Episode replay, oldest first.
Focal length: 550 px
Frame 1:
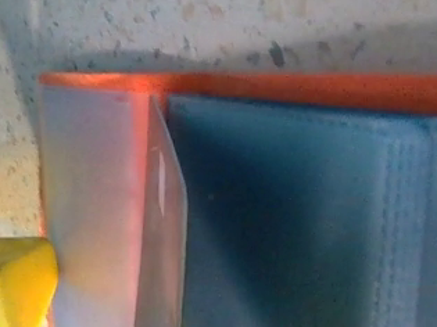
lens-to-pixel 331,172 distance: 0.09 m
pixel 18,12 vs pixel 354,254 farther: Pixel 18,12
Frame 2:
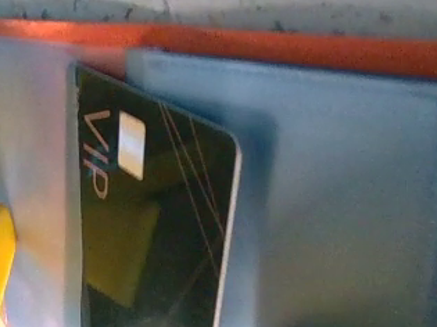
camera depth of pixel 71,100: 0.12 m
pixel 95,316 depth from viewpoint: 0.13 m
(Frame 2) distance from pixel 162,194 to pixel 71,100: 0.03 m
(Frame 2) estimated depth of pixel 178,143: 0.10 m
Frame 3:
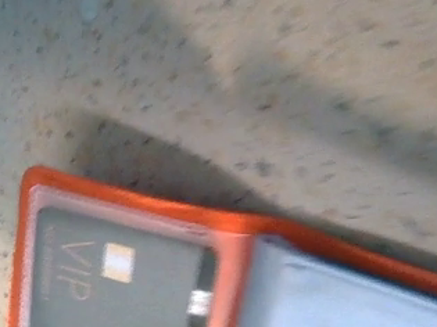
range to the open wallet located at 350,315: 0.13 m
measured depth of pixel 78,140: 0.17 m
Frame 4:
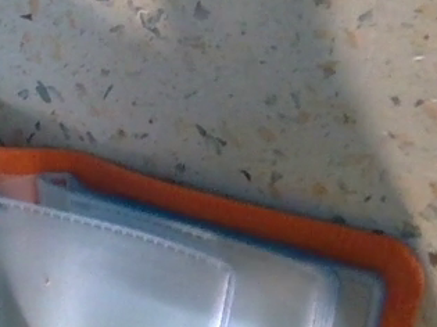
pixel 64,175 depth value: 0.11 m
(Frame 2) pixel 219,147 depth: 0.09 m
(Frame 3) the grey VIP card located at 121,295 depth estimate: 0.15 m
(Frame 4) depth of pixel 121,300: 0.11 m
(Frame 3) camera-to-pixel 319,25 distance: 0.13 m
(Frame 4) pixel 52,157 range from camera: 0.11 m
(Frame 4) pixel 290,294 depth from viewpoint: 0.10 m
